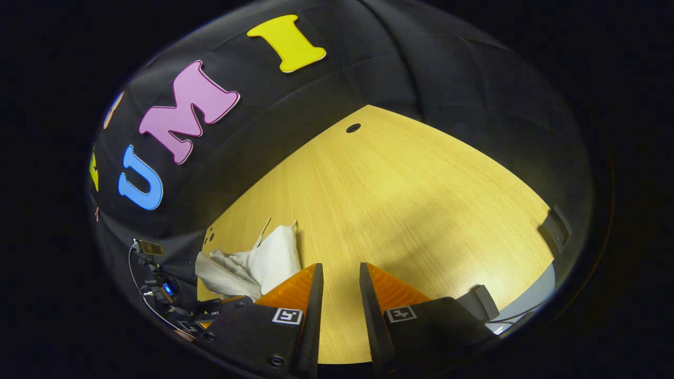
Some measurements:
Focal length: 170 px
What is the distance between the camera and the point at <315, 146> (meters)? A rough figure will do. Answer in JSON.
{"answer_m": 0.64}
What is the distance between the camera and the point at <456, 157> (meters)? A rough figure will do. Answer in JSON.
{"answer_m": 0.27}
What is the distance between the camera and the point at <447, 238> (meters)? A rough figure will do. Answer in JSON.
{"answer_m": 0.20}
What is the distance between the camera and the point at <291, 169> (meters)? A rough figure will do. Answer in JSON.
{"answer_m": 0.62}
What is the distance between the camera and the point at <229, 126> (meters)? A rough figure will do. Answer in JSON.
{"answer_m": 0.48}
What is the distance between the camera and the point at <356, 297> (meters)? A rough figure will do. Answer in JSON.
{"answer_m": 0.21}
